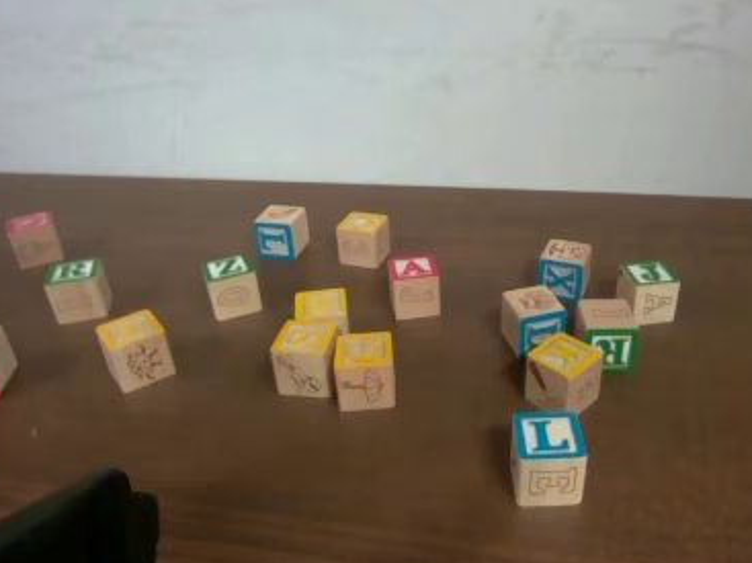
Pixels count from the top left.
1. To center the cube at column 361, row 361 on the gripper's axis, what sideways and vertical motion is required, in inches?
left: 2.2; down: 4.8
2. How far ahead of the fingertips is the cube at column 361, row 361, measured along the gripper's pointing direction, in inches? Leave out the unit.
9.0
